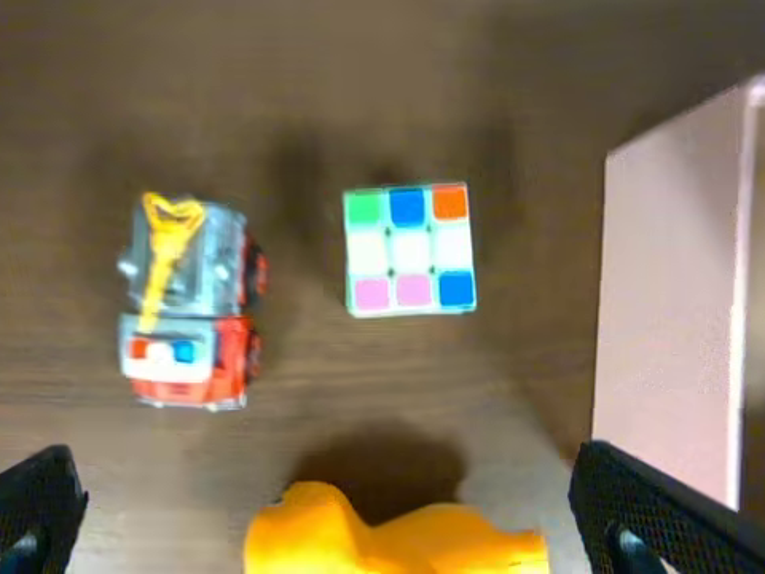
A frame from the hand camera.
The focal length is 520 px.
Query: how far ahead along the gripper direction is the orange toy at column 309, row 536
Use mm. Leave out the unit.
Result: 94
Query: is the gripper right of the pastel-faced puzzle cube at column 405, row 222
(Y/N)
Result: N
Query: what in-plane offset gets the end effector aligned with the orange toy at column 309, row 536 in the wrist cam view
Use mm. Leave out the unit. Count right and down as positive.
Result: [-10, +136]
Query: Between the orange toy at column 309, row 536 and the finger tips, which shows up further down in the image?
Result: the orange toy at column 309, row 536
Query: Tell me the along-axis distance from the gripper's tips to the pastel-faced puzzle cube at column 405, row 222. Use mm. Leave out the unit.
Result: 159
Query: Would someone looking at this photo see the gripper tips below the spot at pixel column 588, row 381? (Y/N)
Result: Y
